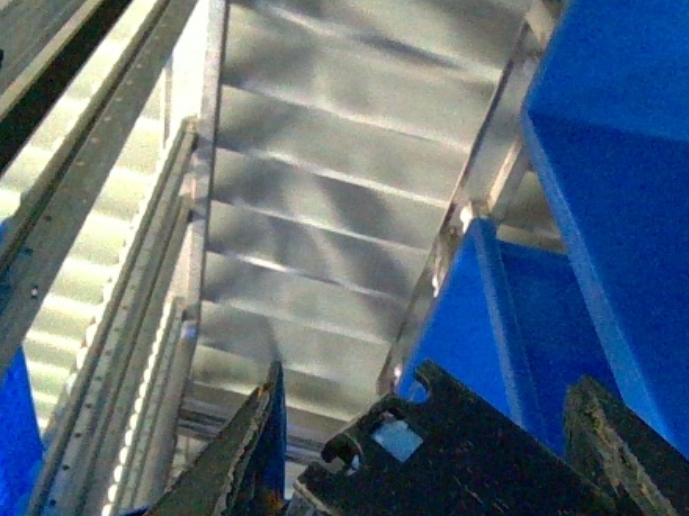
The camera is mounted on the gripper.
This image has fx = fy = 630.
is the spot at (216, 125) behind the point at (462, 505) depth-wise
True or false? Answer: True.
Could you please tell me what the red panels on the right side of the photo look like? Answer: Those panels are actually blue.
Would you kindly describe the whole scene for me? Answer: The view is tilted and shows pale, ribbed slats held in a metal frame, with long metal rails running along the left. Smooth blue surfaces fill much of the right side. Dark, speckled shapes, probably parts of the gripper, reach in from the bottom edge.
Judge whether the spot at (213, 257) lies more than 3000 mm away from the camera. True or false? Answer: False.
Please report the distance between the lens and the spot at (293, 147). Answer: 1108 mm.
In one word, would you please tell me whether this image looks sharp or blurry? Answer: Blurry.
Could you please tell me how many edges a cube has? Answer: It has twelve edges.
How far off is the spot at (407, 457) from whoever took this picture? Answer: 77 mm.
